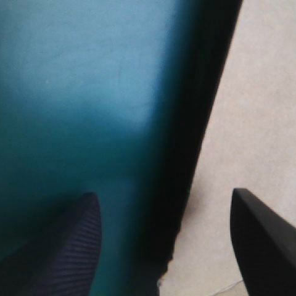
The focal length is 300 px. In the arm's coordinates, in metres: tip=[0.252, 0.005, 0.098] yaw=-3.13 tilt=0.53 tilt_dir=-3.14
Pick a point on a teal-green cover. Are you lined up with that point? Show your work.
Teal-green cover: pixel (61, 92)
Going straight down, the gripper lands at: (141, 188)
Error right in the image ~ -0.028 m
Error up in the image ~ 0.047 m
Image right, in the arm's axes = (cos(yaw), sin(yaw)) = (cos(-3.13), sin(-3.13)) = (-1.000, -0.012)
Image up, in the arm's axes = (-sin(yaw), cos(yaw)) = (0.012, -1.000)
Move = error right * image right + error up * image up = -0.028 * (-1.000, -0.012) + 0.047 * (0.012, -1.000) = (0.029, -0.047) m
New position = tip + move = (0.252, 0.005) + (0.029, -0.047) = (0.281, -0.042) m
Distance to move = sqrt(0.029**2 + (-0.047)**2) = 0.055 m
Lined up (within 0.02 m)? 0.055 >= 0.02, so no
